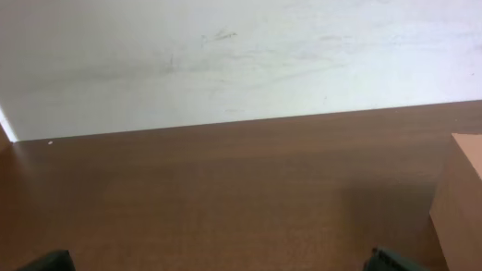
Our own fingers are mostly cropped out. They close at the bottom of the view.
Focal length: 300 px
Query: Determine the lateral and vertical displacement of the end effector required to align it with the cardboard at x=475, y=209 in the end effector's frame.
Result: right: 196 mm; down: 65 mm
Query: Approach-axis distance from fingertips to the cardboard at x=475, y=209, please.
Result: about 120 mm
